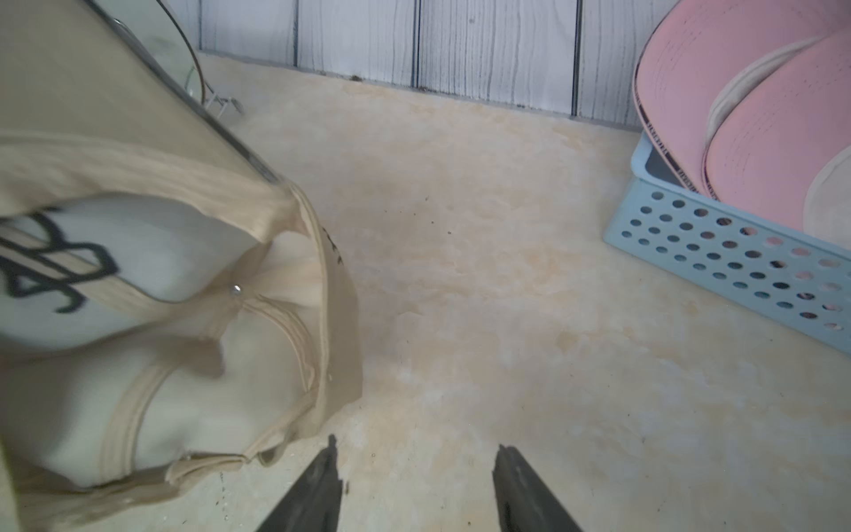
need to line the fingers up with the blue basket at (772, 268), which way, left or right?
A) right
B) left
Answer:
A
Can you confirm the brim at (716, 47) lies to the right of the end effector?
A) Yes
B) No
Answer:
A
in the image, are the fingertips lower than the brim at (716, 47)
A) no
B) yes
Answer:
B
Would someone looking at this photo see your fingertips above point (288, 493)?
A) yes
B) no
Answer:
A
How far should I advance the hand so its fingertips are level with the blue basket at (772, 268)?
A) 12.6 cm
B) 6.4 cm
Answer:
A
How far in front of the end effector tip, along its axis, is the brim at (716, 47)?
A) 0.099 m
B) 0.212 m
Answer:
B
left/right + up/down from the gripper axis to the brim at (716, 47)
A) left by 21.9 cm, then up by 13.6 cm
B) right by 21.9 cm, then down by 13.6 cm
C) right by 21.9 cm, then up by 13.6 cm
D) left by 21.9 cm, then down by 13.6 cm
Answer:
C
